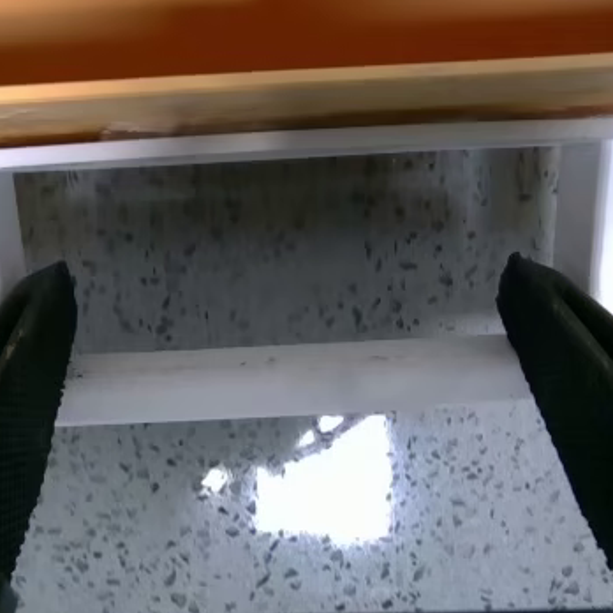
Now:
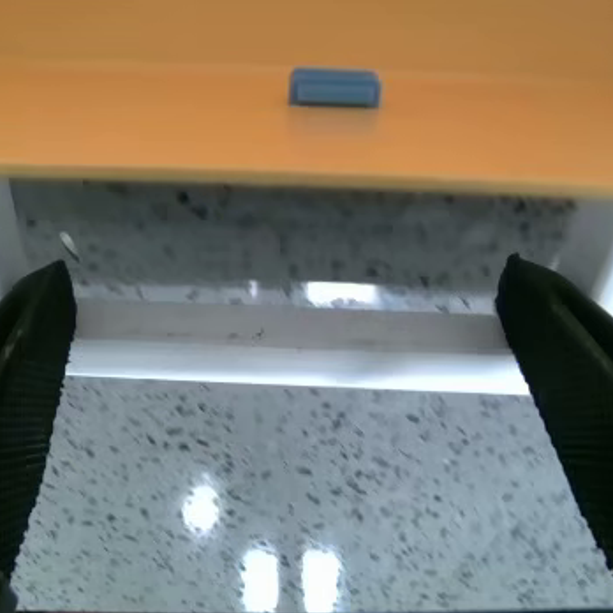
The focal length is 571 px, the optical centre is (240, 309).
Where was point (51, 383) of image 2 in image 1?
on the gripper
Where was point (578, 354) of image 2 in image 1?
on the gripper
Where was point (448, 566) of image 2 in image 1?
out of view
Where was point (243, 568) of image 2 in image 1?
out of view
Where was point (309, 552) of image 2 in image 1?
out of view
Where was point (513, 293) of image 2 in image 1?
on the gripper
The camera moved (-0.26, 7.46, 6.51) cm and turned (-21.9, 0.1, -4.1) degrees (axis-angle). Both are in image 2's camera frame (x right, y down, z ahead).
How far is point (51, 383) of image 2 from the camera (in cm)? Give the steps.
Same point in image 1: it moves with the camera, so can't triangulate
Depth by eye ≈ 10.2 cm
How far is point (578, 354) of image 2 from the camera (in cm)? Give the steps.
Same point in image 1: it moves with the camera, so can't triangulate
Depth by eye ≈ 8.8 cm
